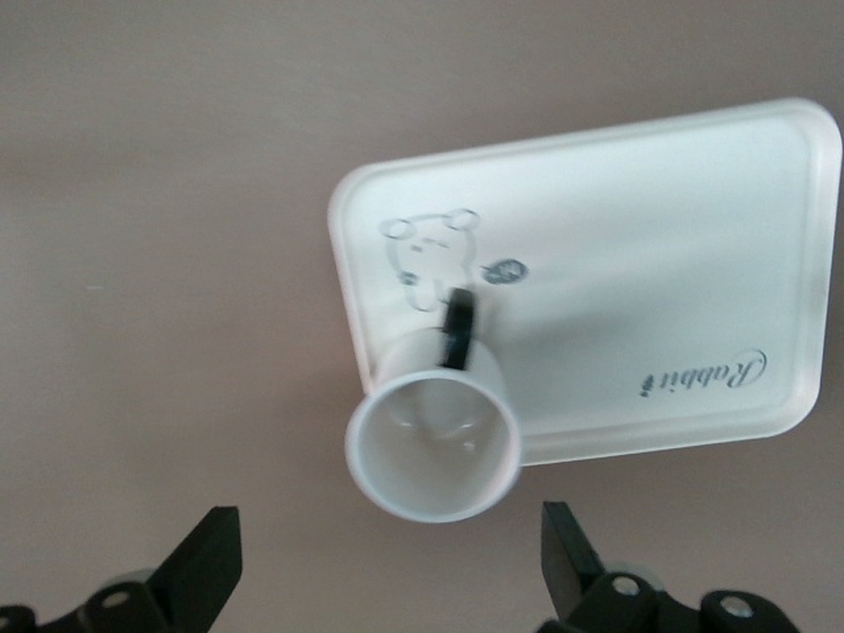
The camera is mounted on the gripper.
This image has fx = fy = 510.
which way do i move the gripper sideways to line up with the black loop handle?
right

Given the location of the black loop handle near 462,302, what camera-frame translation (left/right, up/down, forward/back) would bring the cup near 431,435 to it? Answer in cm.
1.9 right, 9.4 up and 4.4 back

